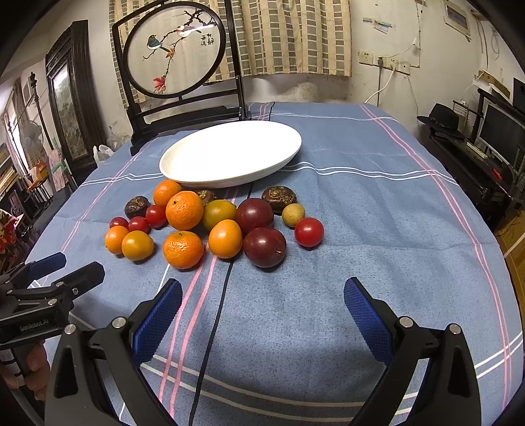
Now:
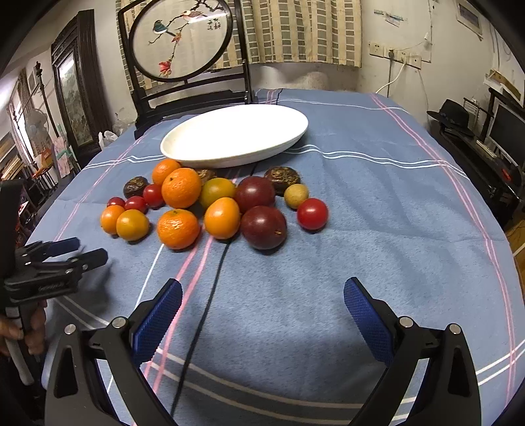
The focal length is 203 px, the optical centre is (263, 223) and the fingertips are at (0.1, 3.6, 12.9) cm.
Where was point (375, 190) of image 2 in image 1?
[367, 205]
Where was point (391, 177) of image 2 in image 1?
[381, 190]
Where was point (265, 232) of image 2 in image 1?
[266, 252]
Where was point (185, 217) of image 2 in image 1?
[190, 239]
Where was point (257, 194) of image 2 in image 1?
[257, 216]
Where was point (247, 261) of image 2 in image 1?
[251, 279]
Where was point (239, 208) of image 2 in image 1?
[240, 229]
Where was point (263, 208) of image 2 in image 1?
[264, 230]
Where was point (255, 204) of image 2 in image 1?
[256, 225]
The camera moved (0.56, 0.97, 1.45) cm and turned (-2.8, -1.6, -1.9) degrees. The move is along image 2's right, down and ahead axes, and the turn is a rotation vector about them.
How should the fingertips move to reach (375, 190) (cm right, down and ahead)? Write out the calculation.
Match in image 1: (367, 205)
Lens distortion: too large to triangulate
Estimated depth ≈ 21.7 cm
Right of the camera ≈ 13.6 cm
Down from the camera ≈ -3.9 cm
From the fingertips = (right, down, depth) − fingertips = (13.6, -3.9, 21.7) − (0.1, 3.6, 12.9) = (13.5, -7.5, 8.8) cm
Between the fingers? no
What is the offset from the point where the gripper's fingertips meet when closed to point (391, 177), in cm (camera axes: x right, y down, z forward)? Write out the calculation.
Match in image 1: (381, 190)
Lens distortion: too large to triangulate
Estimated depth ≈ 23.3 cm
Right of the camera ≈ 17.5 cm
Down from the camera ≈ -6.3 cm
From the fingertips = (right, down, depth) − fingertips = (17.5, -6.3, 23.3) − (0.1, 3.6, 12.9) = (17.4, -9.9, 10.4) cm
Between the fingers? no
